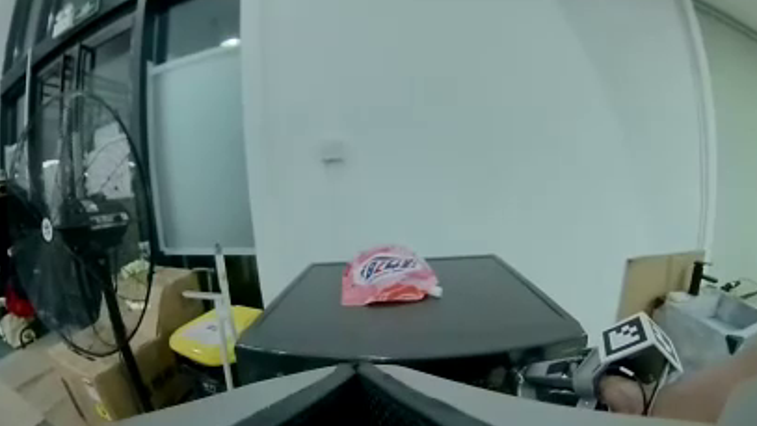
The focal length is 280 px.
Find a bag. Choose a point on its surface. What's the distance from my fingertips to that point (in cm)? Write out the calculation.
Where the fingertips would meet: pixel (365, 355), depth ≈ 11.0 cm
Bag: pixel (385, 279), depth ≈ 61.3 cm
Ahead = object depth - fingertip depth = 61.3 - 11.0 = 50.3 cm
Right of the fingertips ≈ 8.0 cm
Down from the fingertips ≈ 6.5 cm
Straight-line distance = √(ahead² + right² + down²) = √(50.3² + 8.0² + 6.5²) = 51.3 cm
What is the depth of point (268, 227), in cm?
118.2
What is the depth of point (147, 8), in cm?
140.7
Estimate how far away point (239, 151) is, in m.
1.522
